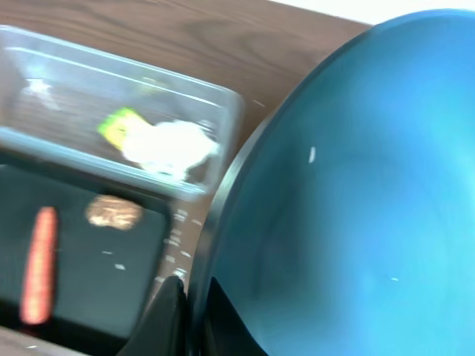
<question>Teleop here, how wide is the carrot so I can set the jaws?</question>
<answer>3.0 cm</answer>
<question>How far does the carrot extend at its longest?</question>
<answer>13.5 cm</answer>
